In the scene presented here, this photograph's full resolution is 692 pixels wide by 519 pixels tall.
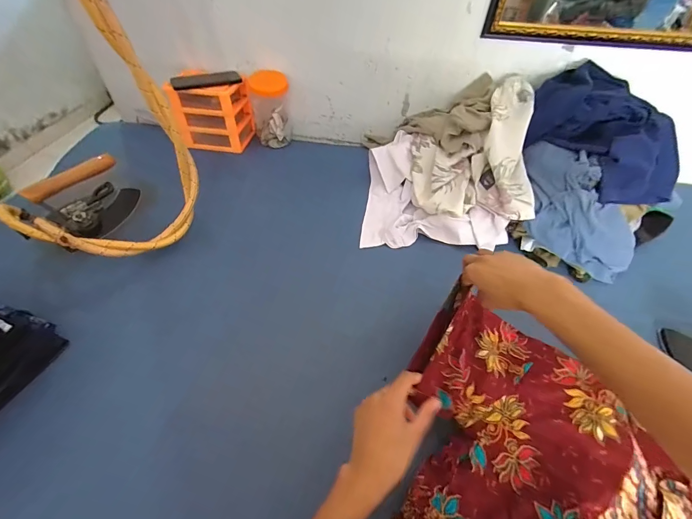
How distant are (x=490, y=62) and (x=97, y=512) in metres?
1.189

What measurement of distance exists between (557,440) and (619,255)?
40.2cm

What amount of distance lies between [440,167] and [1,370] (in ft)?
2.733

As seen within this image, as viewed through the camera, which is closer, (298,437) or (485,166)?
(298,437)

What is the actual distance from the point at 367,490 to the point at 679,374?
29.0 cm

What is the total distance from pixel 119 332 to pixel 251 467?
32.4cm

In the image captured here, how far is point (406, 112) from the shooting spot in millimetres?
845

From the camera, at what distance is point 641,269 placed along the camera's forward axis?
977mm

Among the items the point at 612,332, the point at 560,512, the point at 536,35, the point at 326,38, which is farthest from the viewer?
the point at 326,38

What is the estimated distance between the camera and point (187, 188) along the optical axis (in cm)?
60.9

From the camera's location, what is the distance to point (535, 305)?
334mm

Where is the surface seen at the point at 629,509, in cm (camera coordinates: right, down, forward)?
(35.0, 30.9, 38.8)

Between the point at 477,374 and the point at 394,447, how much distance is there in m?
0.182

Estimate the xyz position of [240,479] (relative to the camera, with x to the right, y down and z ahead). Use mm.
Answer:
(-167, 347, 496)

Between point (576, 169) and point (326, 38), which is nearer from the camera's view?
point (576, 169)

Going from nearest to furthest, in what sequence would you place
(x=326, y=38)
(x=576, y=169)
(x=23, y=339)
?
(x=23, y=339) → (x=576, y=169) → (x=326, y=38)

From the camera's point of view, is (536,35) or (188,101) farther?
(188,101)

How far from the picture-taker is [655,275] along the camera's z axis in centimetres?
93.9

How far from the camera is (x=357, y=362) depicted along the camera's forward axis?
23.57 inches

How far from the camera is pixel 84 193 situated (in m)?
0.677

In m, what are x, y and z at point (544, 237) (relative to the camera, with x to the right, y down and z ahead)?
(0.395, -0.044, 0.624)

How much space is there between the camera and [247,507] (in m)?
0.481

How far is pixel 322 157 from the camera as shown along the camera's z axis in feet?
3.243
